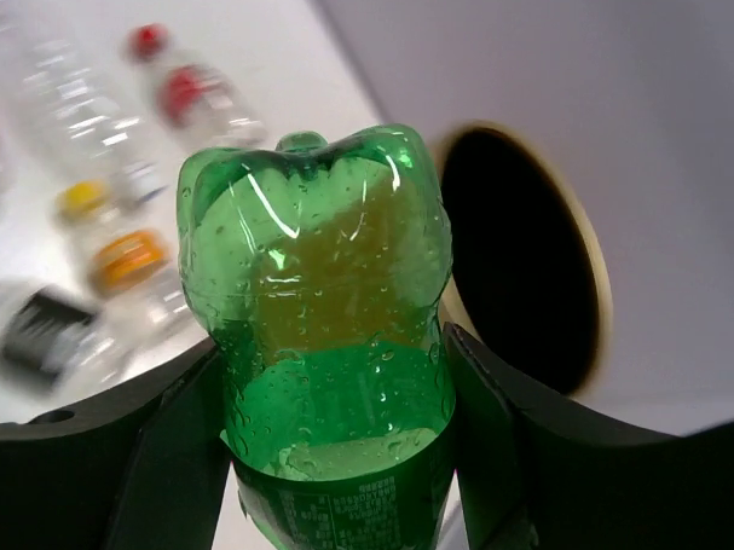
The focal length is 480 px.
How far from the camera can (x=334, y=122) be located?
63.9cm

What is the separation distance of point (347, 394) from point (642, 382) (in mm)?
687

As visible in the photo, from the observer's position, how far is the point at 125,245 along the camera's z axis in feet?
1.233

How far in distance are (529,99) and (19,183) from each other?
0.539 meters

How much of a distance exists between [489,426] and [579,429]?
1.14 inches

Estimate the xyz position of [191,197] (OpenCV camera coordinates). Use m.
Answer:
(-0.038, -0.017, 0.102)

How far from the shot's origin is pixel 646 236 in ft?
1.861

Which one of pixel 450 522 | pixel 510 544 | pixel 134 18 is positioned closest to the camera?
pixel 510 544

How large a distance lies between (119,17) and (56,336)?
353 millimetres

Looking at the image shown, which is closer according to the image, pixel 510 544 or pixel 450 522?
pixel 510 544

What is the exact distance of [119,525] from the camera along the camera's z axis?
7.0 cm

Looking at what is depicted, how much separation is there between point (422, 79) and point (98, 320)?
1.672 feet

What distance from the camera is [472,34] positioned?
584mm

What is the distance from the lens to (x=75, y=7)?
1.513ft

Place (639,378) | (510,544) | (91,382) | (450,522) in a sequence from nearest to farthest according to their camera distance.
1. (510,544)
2. (91,382)
3. (450,522)
4. (639,378)

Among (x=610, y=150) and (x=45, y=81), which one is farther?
(x=610, y=150)

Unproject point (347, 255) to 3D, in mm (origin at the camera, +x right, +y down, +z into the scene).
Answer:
(-4, -4, 100)

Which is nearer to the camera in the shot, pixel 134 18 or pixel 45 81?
pixel 45 81

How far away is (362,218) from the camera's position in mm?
100

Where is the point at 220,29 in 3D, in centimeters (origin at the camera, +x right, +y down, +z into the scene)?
(-17.5, -29.3, 56.4)

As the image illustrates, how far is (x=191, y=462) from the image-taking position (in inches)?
3.86

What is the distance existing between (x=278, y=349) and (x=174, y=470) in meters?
0.030

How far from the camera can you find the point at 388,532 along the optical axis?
100mm
